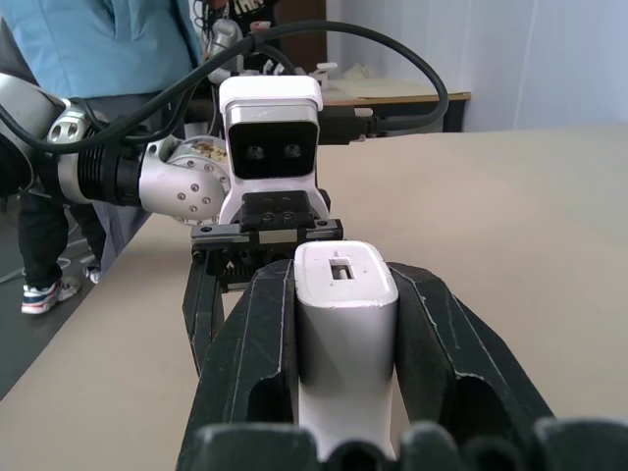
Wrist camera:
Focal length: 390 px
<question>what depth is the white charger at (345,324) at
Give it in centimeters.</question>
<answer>7.8 cm</answer>
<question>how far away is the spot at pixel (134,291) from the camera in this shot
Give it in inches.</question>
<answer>11.2 in</answer>
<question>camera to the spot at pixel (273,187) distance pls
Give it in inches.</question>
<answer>8.2 in</answer>
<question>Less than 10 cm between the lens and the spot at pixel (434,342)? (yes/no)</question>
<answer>yes</answer>
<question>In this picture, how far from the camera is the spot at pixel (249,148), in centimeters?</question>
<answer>18.6 cm</answer>
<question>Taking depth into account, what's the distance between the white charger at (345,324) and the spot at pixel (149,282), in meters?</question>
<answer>0.256 m</answer>
